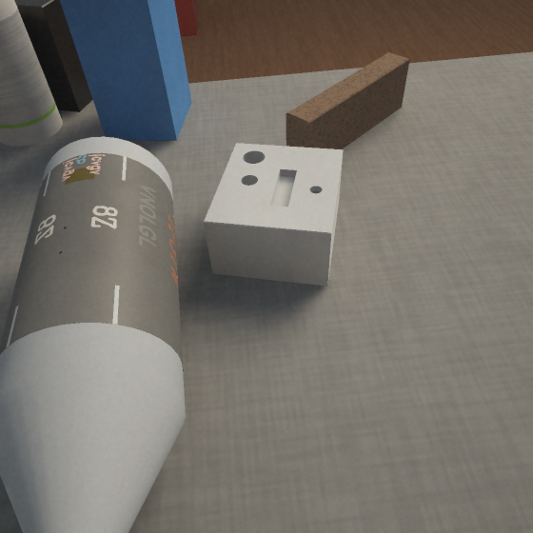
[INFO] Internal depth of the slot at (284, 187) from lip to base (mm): 5
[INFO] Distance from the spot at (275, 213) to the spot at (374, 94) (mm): 154
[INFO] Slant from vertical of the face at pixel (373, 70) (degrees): 90
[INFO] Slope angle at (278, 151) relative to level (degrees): 0
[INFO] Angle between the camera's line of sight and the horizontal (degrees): 47
